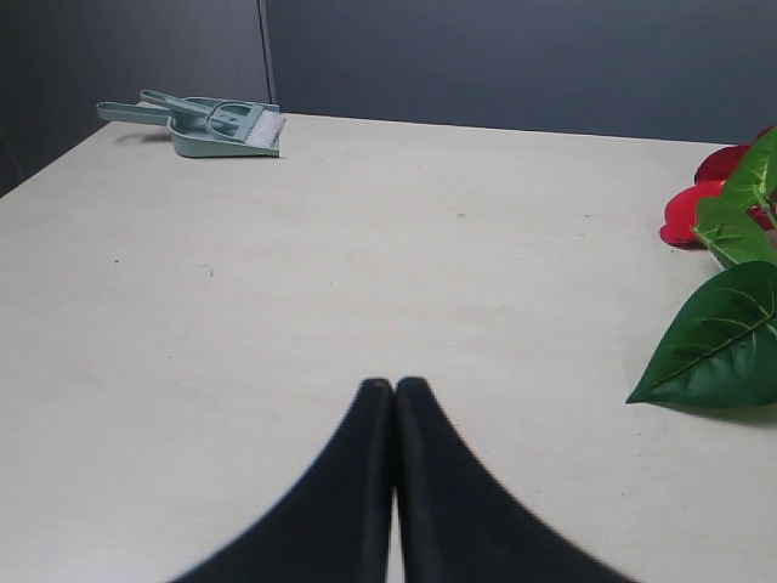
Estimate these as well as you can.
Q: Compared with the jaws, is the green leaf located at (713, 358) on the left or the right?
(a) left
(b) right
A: b
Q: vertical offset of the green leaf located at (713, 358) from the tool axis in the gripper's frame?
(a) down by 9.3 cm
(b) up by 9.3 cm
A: a
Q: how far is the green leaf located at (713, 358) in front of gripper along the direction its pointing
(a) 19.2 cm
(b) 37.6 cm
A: a
